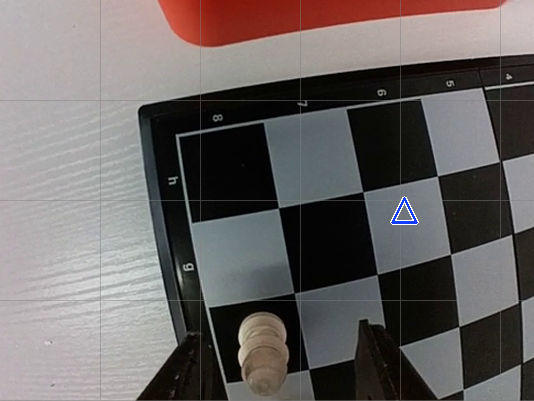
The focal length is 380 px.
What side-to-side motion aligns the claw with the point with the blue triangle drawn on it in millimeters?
Looks like 46mm to the right.
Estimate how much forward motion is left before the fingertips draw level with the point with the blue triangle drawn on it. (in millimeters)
53mm in the pointing direction.
